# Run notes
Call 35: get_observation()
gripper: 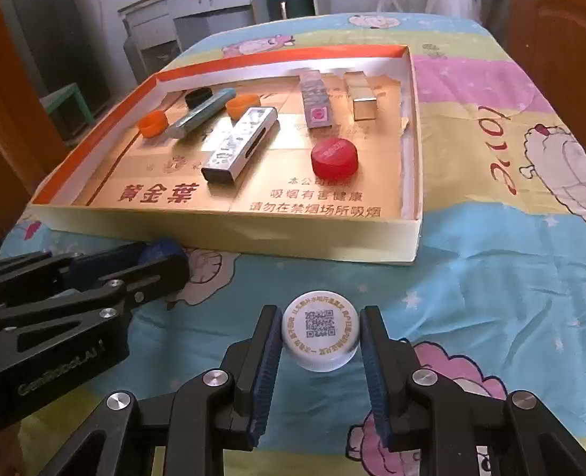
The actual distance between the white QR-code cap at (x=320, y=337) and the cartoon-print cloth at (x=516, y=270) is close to 0.11 m.
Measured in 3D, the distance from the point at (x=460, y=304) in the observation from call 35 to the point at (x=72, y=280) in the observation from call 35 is 0.20 m.
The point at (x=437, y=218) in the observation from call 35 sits 0.17 m from the camera.
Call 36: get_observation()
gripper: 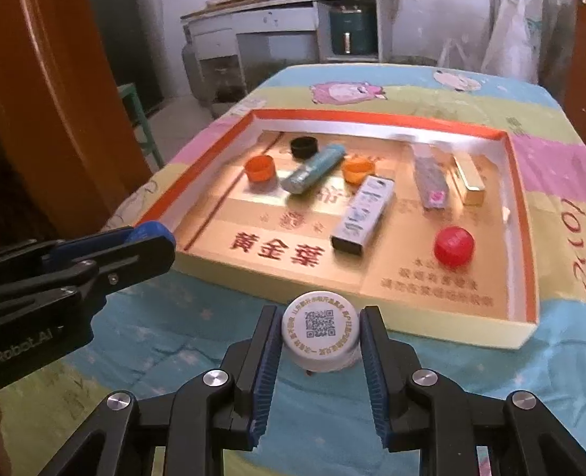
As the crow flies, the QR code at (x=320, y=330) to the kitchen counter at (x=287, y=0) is 1.75 m.
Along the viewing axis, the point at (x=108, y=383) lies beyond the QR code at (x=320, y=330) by 0.08 m.
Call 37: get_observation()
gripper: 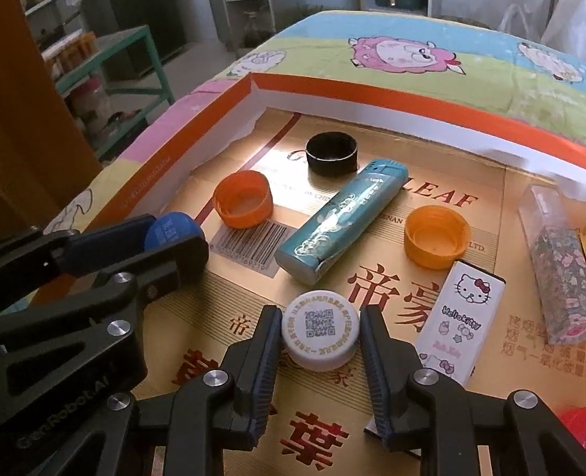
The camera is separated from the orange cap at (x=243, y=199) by 0.17 m.
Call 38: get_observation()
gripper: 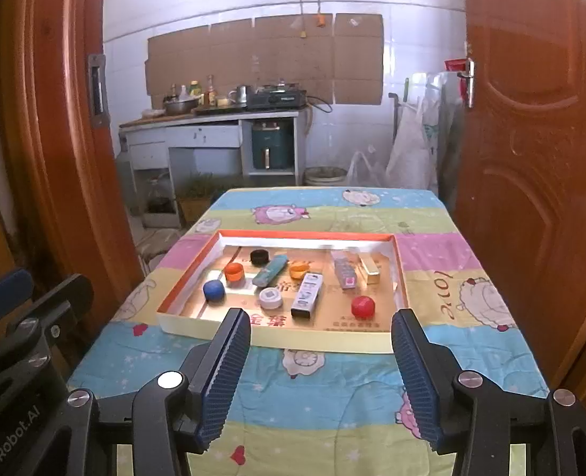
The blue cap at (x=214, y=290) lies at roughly 0.44 m from the camera.
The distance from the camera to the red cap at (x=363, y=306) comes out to 0.39 m.
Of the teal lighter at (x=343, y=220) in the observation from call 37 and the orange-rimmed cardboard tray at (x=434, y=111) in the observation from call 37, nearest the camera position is the teal lighter.
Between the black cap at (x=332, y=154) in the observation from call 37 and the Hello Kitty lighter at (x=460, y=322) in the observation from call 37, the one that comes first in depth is the Hello Kitty lighter.
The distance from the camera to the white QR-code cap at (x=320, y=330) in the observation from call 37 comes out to 0.12 m.
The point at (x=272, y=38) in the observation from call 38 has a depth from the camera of 1.99 m.
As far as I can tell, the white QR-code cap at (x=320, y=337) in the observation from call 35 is 0.11 m from the camera.
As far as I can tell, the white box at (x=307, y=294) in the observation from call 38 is 0.42 m from the camera.
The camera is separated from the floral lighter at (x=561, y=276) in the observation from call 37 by 0.10 m.
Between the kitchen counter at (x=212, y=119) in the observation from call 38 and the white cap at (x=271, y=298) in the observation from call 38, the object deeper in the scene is the kitchen counter.
